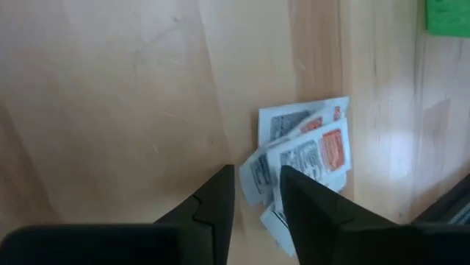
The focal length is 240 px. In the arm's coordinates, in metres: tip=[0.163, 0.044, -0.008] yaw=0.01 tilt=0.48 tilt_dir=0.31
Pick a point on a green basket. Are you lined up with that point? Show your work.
Green basket: at (448, 18)
Spot straight below the gripper: (246, 164)
Gap right in the image: about 0.143 m
Gap up in the image: about 0.081 m
Image right, in the arm's axes = (cos(yaw), sin(yaw)) = (cos(0.01), sin(0.01)) = (1.000, 0.010)
Image up, in the arm's axes = (-sin(yaw), cos(yaw)) = (-0.010, 1.000)
Move = gap right * image right + gap up * image up = 0.143 * (1.000, 0.010) + 0.081 * (-0.010, 1.000) = (0.142, 0.082) m
New position = tip + move = (0.163, 0.044) + (0.142, 0.082) = (0.305, 0.126) m
Distance to move = sqrt(0.142^2 + 0.082^2) = 0.164 m
Lined up (within 0.02 m)? 0.164 >= 0.02, so no
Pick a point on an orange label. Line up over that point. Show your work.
Orange label: at (332, 146)
Spot straight below the gripper: (246, 164)
Gap right in the image: about 0.056 m
Gap up in the image: about 0.002 m
Image right, in the arm's axes = (cos(yaw), sin(yaw)) = (cos(0.01), sin(0.01)) = (1.000, 0.010)
Image up, in the arm's axes = (-sin(yaw), cos(yaw)) = (-0.010, 1.000)
Move = gap right * image right + gap up * image up = 0.056 * (1.000, 0.010) + 0.002 * (-0.010, 1.000) = (0.056, 0.003) m
New position = tip + move = (0.163, 0.044) + (0.056, 0.003) = (0.219, 0.047) m
Distance to move = sqrt(0.056^2 + 0.003^2) = 0.056 m
Lined up already (within 0.02 m)? 0.056 >= 0.02, so no
